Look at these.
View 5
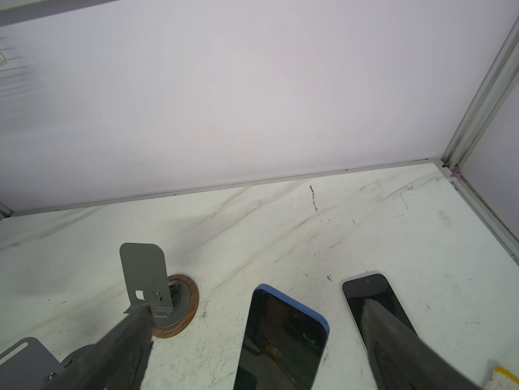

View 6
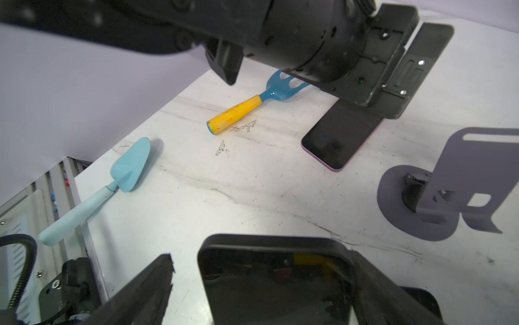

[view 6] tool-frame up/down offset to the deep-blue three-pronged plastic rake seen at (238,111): Up by 17 mm
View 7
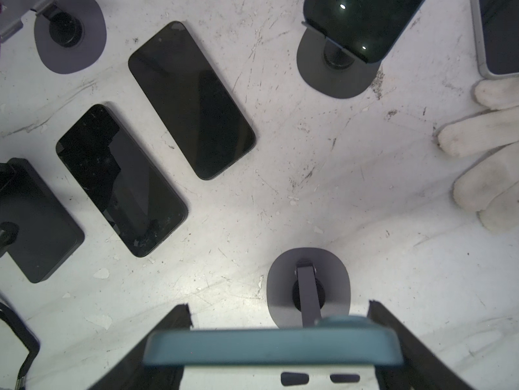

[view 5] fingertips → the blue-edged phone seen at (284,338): 125 mm
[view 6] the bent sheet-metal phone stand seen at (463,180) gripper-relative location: Right by 175 mm; up by 4 mm; forward by 69 mm
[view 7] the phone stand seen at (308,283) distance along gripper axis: 75 mm
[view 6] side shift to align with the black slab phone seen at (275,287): Right by 8 mm
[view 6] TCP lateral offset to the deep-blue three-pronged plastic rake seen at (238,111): Left by 33 mm
